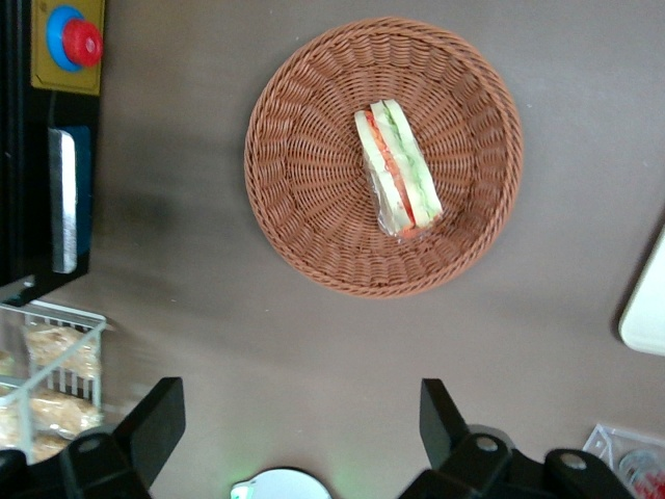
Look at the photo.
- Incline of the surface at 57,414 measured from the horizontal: 3 deg
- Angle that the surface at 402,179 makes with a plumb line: 51 deg
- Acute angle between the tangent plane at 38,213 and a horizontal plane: 84 deg
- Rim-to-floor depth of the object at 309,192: 4cm
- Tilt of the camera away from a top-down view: 20 deg
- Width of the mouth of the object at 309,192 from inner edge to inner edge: 27cm
